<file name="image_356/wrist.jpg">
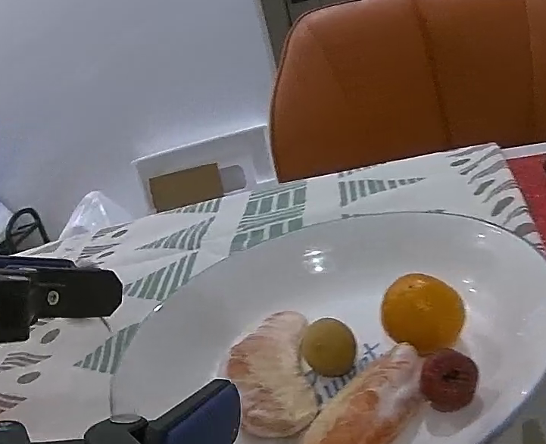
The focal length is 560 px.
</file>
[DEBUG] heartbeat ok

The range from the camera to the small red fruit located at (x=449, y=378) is 20.9 centimetres.
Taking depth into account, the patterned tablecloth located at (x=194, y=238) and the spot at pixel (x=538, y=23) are 56.0 centimetres apart.
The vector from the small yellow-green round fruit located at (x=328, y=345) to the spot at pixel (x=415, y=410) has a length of 5.5 centimetres.
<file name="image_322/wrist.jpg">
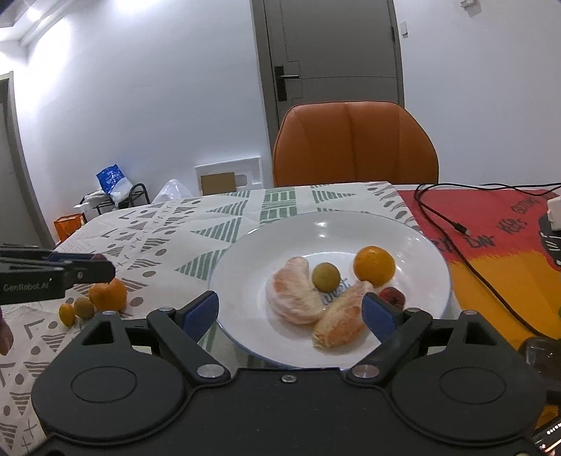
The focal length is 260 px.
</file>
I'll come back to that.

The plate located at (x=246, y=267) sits 26.1 centimetres from the camera.
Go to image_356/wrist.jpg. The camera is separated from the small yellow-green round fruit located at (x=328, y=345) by 25.4 centimetres.
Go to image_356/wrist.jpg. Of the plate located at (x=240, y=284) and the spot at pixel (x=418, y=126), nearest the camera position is the plate located at (x=240, y=284).
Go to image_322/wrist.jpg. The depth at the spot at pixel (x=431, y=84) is 103.5 centimetres.
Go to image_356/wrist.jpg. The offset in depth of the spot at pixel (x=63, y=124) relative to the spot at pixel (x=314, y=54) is 114.2 centimetres.
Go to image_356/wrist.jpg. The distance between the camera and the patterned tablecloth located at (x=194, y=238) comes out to 48.0 centimetres.
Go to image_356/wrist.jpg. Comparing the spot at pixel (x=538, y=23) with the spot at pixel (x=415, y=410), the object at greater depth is the spot at pixel (x=538, y=23).
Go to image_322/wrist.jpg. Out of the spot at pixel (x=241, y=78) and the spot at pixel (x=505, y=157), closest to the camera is the spot at pixel (x=505, y=157).
